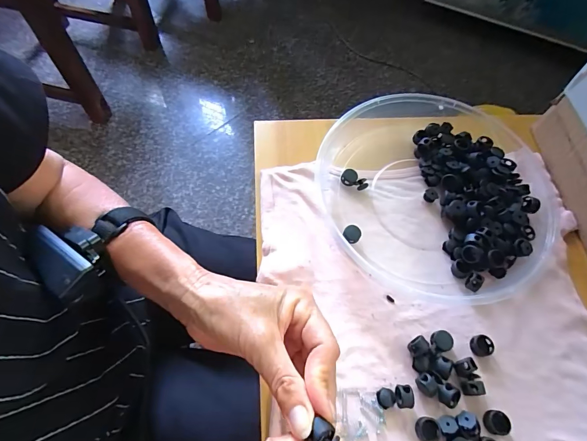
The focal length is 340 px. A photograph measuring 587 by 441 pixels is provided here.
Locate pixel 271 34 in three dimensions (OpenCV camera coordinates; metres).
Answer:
(-0.084, -0.712, 1.270)

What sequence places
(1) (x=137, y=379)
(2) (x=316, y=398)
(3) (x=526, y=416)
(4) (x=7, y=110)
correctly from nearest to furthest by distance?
(2) (x=316, y=398)
(4) (x=7, y=110)
(3) (x=526, y=416)
(1) (x=137, y=379)

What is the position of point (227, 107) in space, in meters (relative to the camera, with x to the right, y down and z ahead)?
(-0.217, -0.372, 1.096)

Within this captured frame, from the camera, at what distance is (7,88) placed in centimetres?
24.1

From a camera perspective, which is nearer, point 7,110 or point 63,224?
point 7,110

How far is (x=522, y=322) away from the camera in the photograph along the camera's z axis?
308 mm

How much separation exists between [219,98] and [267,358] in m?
1.047

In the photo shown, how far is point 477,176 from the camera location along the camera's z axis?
355 mm

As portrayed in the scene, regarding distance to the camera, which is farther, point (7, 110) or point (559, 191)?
point (559, 191)

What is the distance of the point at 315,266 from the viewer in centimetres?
32.6

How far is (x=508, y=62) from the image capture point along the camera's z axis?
1.215m

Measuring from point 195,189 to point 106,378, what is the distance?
697 mm

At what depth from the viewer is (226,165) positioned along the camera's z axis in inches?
39.39

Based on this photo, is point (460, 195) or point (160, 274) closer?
point (160, 274)

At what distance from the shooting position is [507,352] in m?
0.297

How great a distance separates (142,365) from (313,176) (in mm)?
261

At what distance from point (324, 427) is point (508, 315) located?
0.697 ft

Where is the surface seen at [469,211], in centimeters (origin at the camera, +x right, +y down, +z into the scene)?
(17.2, -0.9, 32.9)

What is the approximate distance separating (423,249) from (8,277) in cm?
33.7

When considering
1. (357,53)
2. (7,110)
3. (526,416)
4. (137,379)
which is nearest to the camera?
(7,110)

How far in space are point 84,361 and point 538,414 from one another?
15.35 inches

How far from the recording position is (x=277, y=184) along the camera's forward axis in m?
0.360

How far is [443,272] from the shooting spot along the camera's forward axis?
1.083ft
